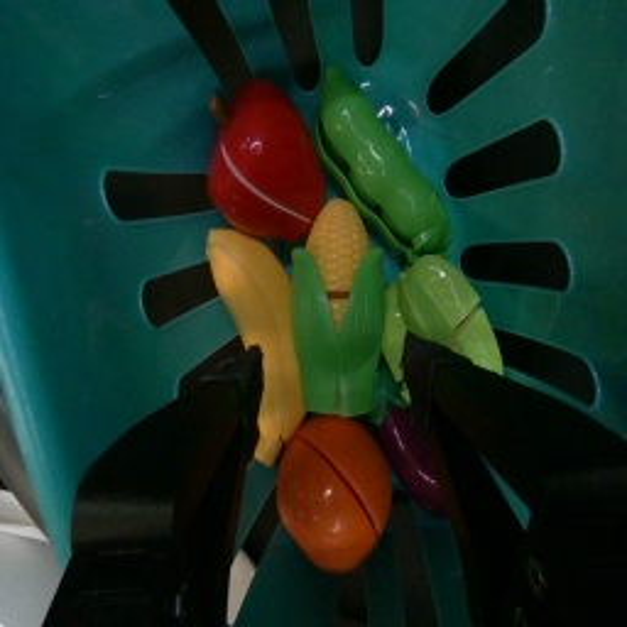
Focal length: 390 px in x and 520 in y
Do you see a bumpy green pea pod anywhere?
yes
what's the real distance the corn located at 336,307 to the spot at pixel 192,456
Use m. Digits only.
0.103
